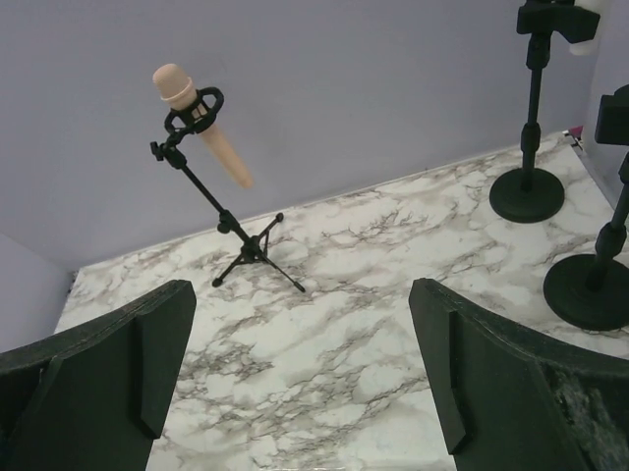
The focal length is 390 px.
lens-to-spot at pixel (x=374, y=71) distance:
590 mm
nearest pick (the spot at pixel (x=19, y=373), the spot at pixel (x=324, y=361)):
The spot at pixel (x=19, y=373)
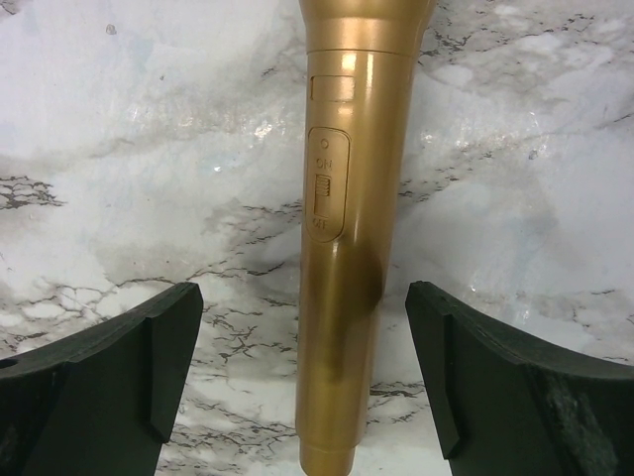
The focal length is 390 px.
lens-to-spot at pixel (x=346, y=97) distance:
118 mm
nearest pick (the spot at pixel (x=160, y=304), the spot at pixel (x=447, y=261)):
The spot at pixel (x=160, y=304)
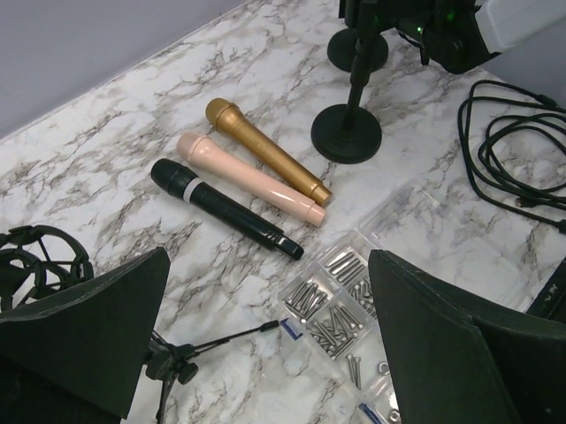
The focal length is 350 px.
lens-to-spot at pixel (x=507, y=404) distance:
64 mm
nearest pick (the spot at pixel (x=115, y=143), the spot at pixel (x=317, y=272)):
The spot at pixel (x=317, y=272)
